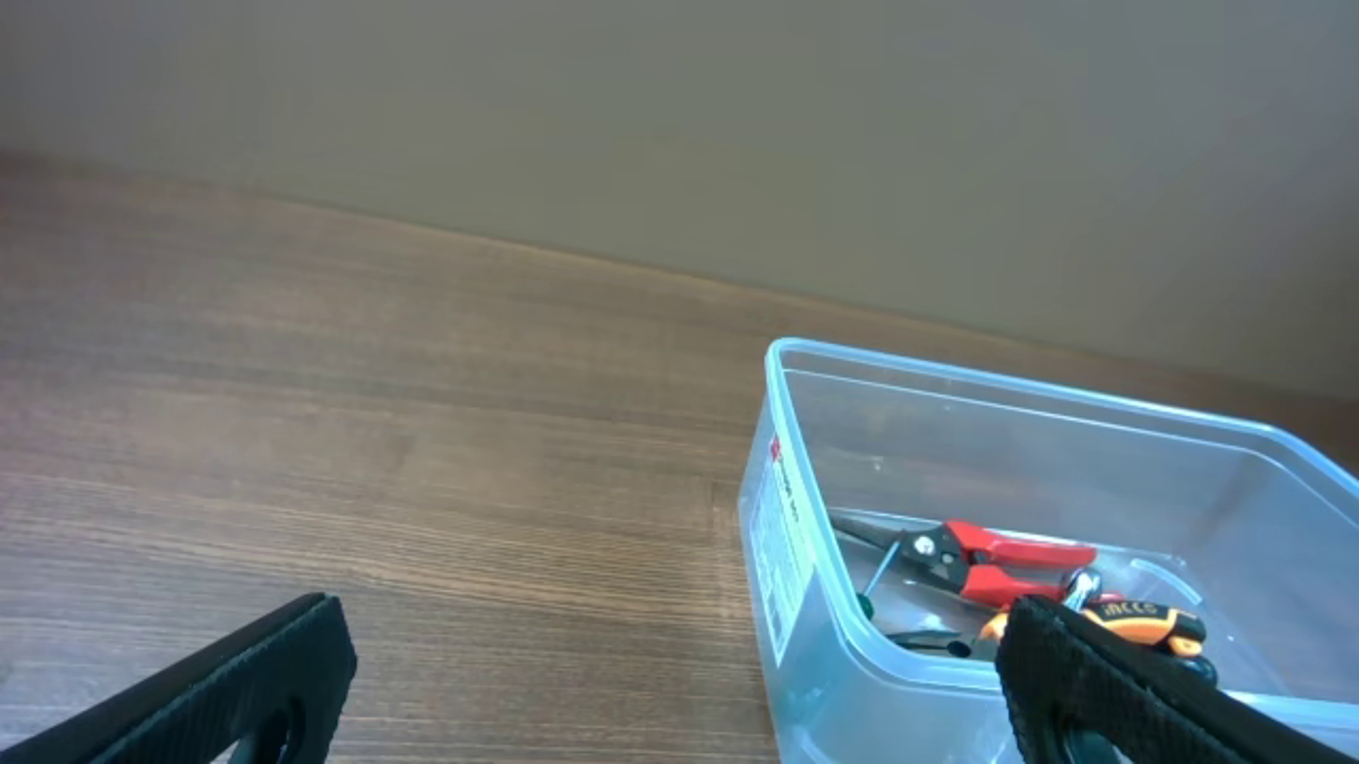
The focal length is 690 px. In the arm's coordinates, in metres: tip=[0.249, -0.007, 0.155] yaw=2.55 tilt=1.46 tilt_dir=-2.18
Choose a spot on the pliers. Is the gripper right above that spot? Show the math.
Pliers: at (956, 554)
Going straight down, the gripper lands: below the image
Error right in the image ≈ 0.184 m
Error up in the image ≈ 0.196 m
Image right, in the arm's axes = (cos(yaw), sin(yaw)) = (cos(2.55), sin(2.55)) = (-0.830, 0.558)
Image up, in the arm's axes = (-sin(yaw), cos(yaw)) = (-0.558, -0.830)
Move = error right × image right + error up × image up = 0.184 × (-0.830, 0.558) + 0.196 × (-0.558, -0.830) = (-0.262, -0.060) m
Target = tip + move = (0.249, -0.007) + (-0.262, -0.060) = (-0.013, -0.067) m
Length of the move = √((-0.262)² + (-0.060)²) = 0.269 m
Lined up (within 0.02 m)? 0.269 ≥ 0.02, so no
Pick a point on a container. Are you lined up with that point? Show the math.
Container: at (907, 442)
Going straight down, the gripper lands: below the image
Error right in the image ≈ 0.149 m
Error up in the image ≈ 0.233 m
Image right, in the arm's axes = (cos(yaw), sin(yaw)) = (cos(2.55), sin(2.55)) = (-0.830, 0.558)
Image up, in the arm's axes = (-sin(yaw), cos(yaw)) = (-0.558, -0.830)
Move = error right × image right + error up × image up = 0.149 × (-0.830, 0.558) + 0.233 × (-0.558, -0.830) = (-0.254, -0.110) m
Target = tip + move = (0.249, -0.007) + (-0.254, -0.110) = (-0.005, -0.117) m
Length of the move = √((-0.254)² + (-0.110)²) = 0.277 m
Lined up (within 0.02 m)? 0.277 ≥ 0.02, so no
